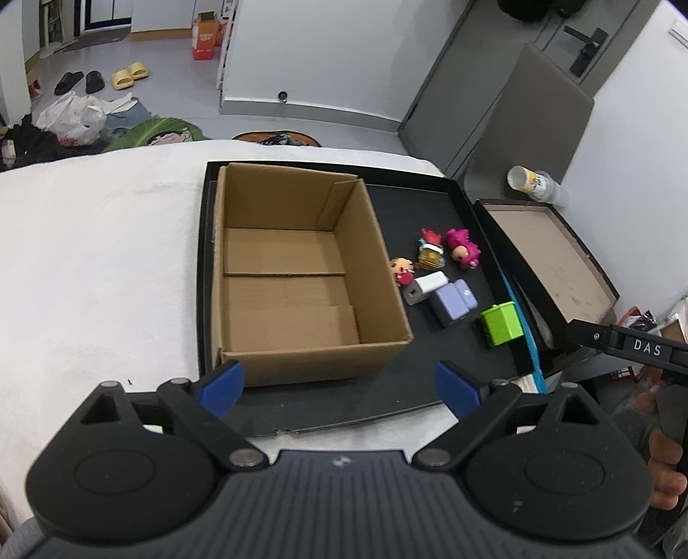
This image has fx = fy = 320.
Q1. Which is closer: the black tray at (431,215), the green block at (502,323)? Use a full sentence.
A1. In the depth comparison of the black tray at (431,215) and the green block at (502,323), the closer one is the green block.

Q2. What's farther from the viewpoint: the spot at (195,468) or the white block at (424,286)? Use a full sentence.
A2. As for the spot at (195,468) and the white block at (424,286), the farther away is the white block at (424,286).

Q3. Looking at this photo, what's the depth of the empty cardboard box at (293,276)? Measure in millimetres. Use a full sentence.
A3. The camera is separated from the empty cardboard box at (293,276) by 367 mm.

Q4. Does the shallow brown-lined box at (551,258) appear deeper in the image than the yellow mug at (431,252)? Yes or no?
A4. yes

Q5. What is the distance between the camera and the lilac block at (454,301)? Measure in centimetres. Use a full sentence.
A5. From the lens, the lilac block at (454,301) is about 38.4 cm away.

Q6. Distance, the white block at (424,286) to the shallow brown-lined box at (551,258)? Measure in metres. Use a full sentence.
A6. A straight line from the white block at (424,286) to the shallow brown-lined box at (551,258) would be 0.481 m long.

